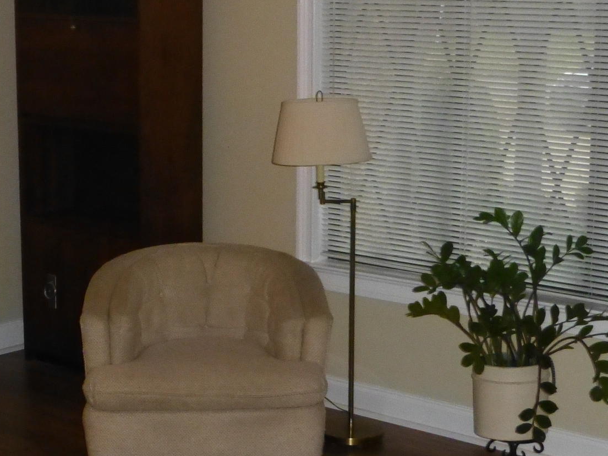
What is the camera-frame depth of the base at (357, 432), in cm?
532.5
